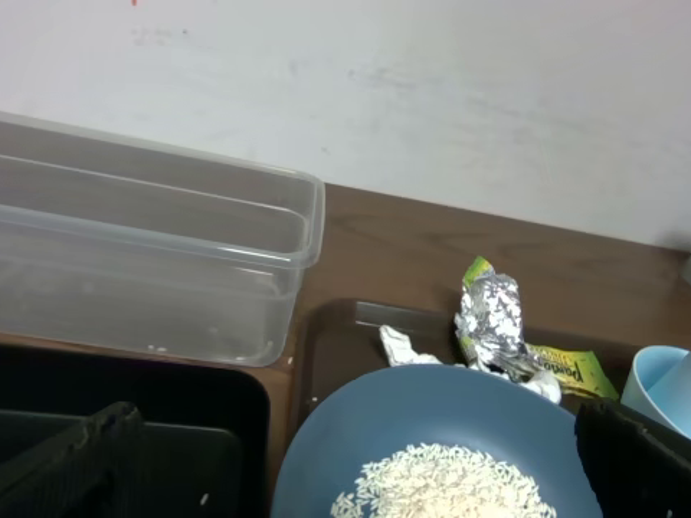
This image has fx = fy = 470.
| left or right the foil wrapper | right |
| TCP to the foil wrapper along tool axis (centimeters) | 23.6 |
